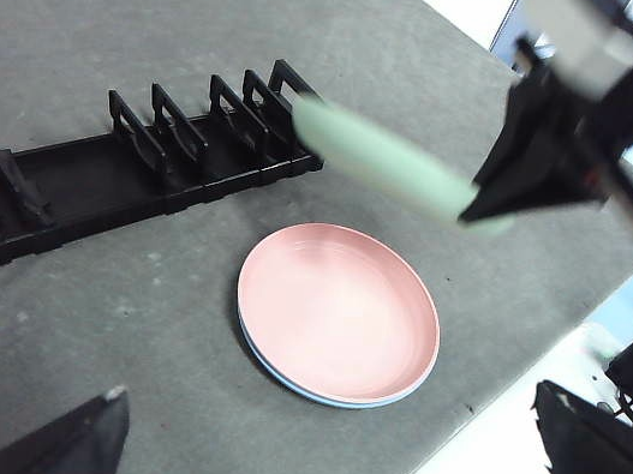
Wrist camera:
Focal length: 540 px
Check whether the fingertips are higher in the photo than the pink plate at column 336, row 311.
No.
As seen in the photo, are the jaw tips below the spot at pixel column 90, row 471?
No.
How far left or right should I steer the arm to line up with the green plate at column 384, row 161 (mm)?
Right: 42 mm.
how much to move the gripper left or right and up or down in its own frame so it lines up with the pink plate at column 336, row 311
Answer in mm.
Right: 2 mm, then down: 159 mm.
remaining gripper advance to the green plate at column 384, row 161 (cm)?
35.2 cm.
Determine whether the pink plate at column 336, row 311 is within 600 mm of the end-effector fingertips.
Yes.
